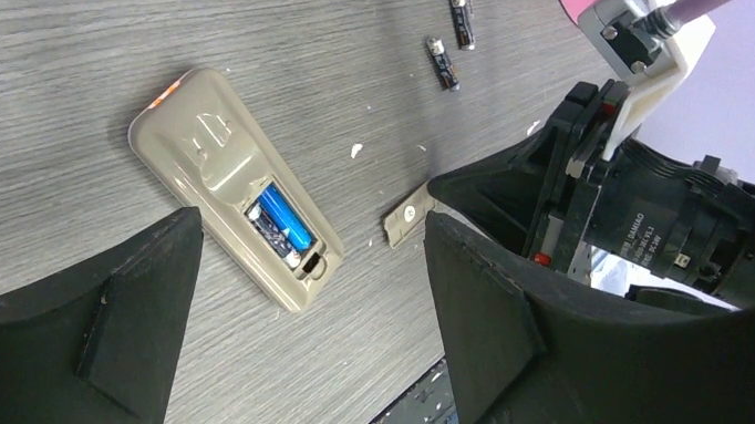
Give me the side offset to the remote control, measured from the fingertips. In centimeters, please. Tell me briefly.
For the remote control: 3.5cm left.
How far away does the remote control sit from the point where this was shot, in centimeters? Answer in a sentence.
I'd estimate 21.0cm.
